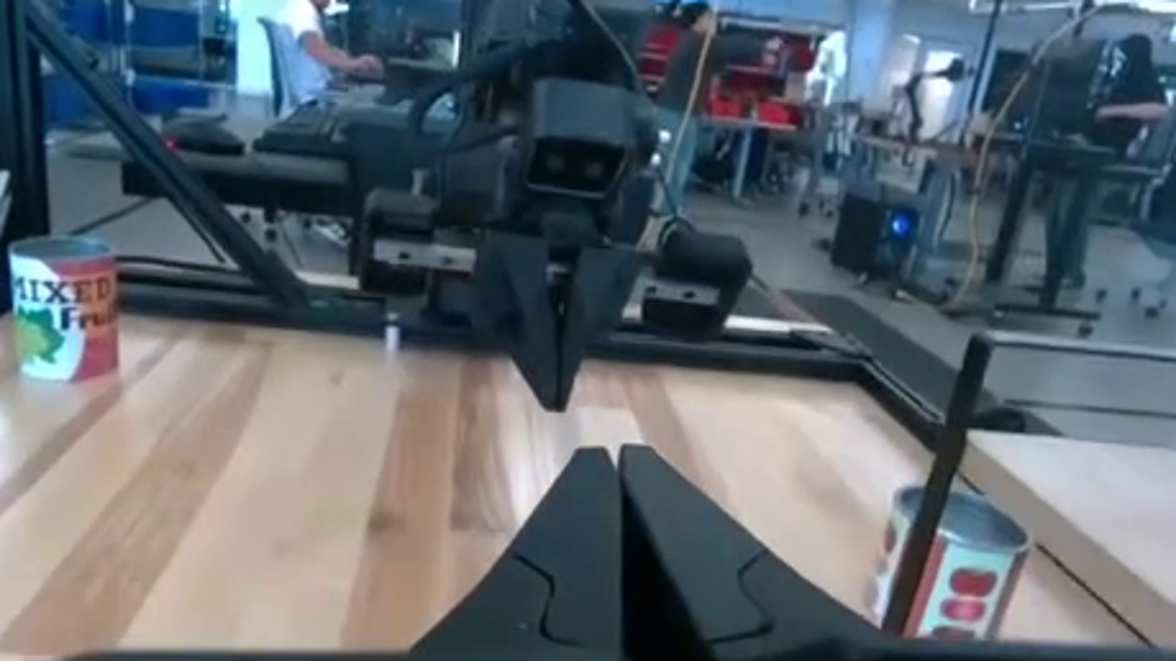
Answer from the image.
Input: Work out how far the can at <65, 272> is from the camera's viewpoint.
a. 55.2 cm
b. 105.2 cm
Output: a.
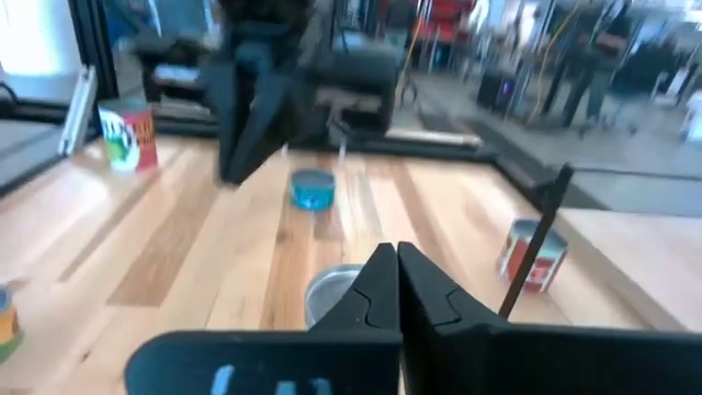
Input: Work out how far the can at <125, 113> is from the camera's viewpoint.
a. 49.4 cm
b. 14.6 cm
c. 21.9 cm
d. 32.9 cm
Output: a.
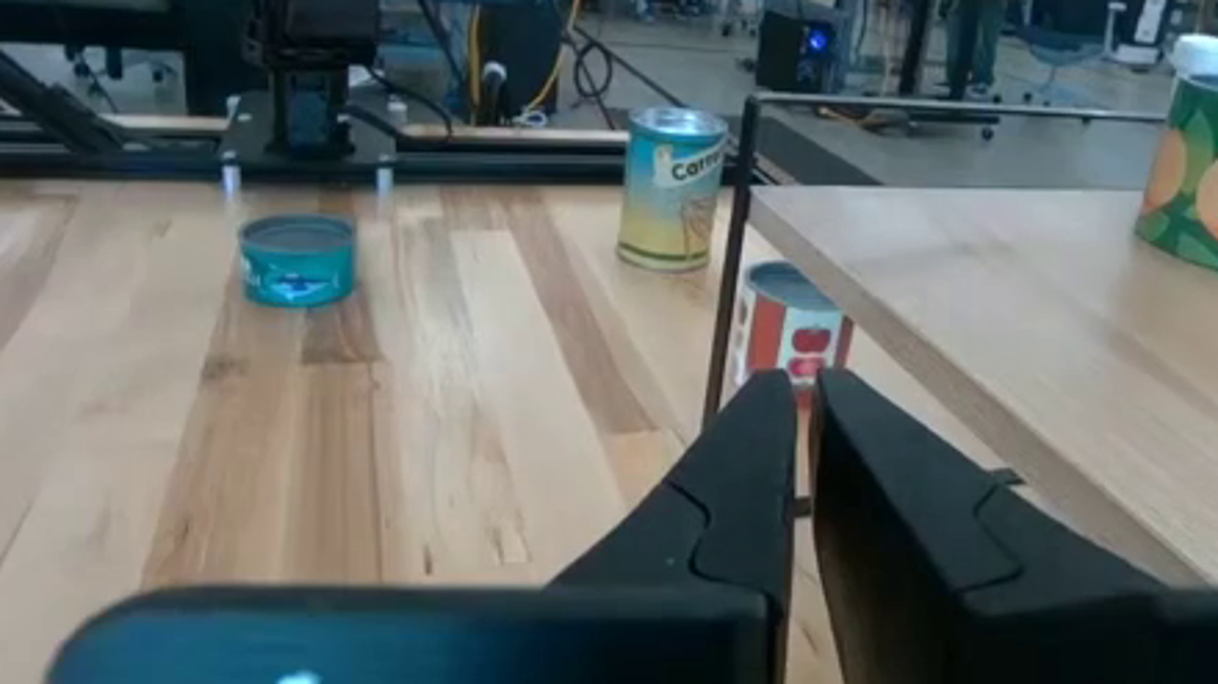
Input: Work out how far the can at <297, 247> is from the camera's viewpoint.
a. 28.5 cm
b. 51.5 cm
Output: b.
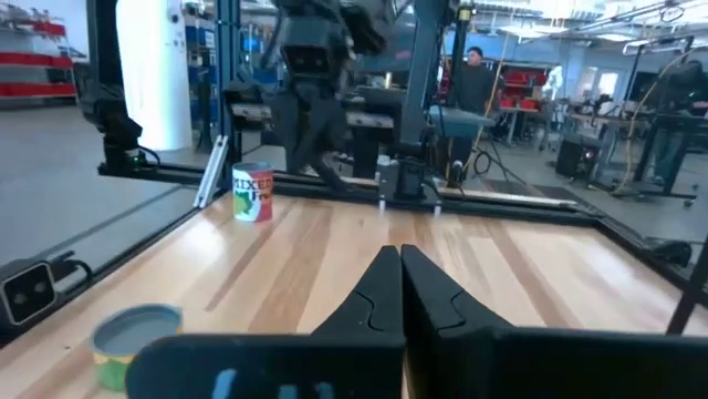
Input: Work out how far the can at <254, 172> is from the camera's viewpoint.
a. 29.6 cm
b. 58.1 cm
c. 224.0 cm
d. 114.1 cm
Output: b.
